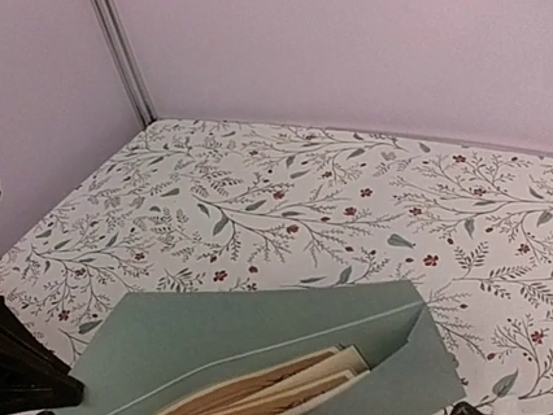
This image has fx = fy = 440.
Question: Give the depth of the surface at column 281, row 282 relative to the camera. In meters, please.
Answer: About 0.475 m.

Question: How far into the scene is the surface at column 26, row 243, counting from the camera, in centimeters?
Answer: About 64.6 cm.

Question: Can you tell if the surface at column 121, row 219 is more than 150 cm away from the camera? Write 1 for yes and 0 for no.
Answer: 0

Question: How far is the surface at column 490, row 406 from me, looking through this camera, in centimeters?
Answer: About 31.3 cm.

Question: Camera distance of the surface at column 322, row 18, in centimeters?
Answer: About 60.9 cm.

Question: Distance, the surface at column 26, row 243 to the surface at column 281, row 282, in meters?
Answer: About 0.449 m.

